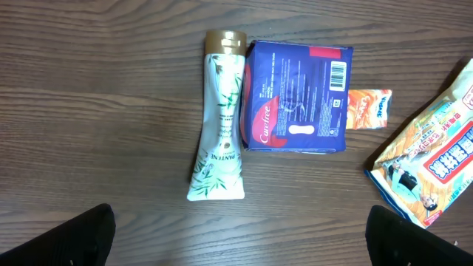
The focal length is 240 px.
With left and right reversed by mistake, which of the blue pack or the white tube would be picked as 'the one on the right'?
the white tube
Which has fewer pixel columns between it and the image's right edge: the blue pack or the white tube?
the blue pack
